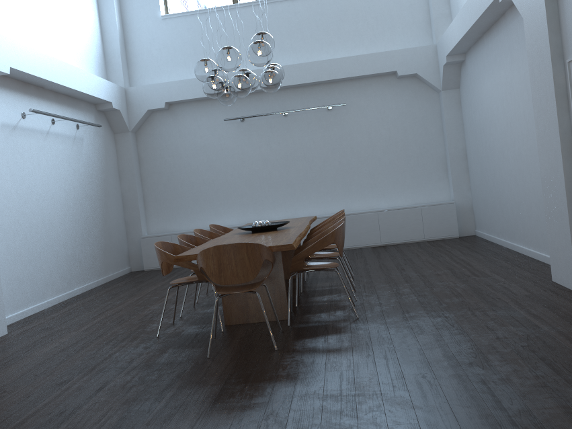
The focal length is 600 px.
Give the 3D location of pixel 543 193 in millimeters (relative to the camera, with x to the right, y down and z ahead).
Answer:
(2471, -204, 5755)

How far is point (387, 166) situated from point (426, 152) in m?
0.73

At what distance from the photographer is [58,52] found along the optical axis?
29.2ft

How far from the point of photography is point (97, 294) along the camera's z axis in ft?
28.0

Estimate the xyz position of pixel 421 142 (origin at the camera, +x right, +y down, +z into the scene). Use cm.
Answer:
(242, -129, 1065)

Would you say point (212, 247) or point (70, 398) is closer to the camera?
point (70, 398)

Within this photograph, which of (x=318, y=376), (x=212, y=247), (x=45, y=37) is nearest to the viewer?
(x=318, y=376)

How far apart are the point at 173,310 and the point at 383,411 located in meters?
3.92

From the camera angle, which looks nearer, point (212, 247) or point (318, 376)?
point (318, 376)

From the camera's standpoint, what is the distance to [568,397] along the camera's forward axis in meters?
3.00

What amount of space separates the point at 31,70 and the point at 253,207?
4714mm

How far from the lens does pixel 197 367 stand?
4260 mm

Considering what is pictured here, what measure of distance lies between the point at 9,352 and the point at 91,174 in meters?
4.66

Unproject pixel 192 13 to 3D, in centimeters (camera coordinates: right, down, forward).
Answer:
(-172, -371, 1087)

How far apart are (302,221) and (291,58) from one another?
4393 mm

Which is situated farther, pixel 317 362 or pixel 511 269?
pixel 511 269

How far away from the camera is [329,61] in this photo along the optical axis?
10.4 metres

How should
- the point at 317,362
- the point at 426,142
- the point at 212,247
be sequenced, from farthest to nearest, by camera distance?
the point at 426,142 > the point at 212,247 > the point at 317,362

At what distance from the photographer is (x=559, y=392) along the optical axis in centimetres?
307

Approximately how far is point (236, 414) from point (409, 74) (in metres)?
8.31

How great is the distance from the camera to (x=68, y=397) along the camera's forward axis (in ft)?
12.8

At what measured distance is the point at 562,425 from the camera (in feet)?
8.83

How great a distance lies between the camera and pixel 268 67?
634 cm
